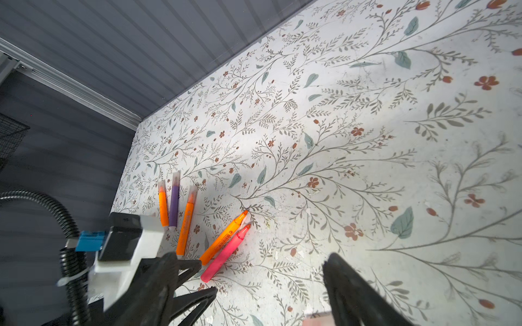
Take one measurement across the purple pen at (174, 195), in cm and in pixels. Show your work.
True span ≈ 13.0 cm
Opposite edges: (172, 229), (176, 172)
Span in pixels = √((176 - 172)² + (229 - 172)²) = 57 px
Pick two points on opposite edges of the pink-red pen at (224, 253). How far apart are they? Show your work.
True span ≈ 11.7 cm
Opposite edges: (202, 281), (249, 224)
Span in pixels = √((249 - 202)² + (281 - 224)²) = 74 px
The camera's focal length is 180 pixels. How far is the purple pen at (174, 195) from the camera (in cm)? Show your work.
Depth = focal length × true span / span in pixels = 180 × 13.0 / 57 = 41.1 cm
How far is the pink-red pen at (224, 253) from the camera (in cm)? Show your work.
Depth = focal length × true span / span in pixels = 180 × 11.7 / 74 = 28.5 cm
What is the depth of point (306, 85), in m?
0.339
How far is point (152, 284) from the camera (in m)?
0.073
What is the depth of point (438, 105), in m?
0.213
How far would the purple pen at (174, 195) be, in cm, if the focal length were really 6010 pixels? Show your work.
Depth = focal length × true span / span in pixels = 6010 × 13.0 / 57 = 1370.7 cm
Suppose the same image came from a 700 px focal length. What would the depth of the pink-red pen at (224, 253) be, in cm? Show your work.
Depth = focal length × true span / span in pixels = 700 × 11.7 / 74 = 110.7 cm
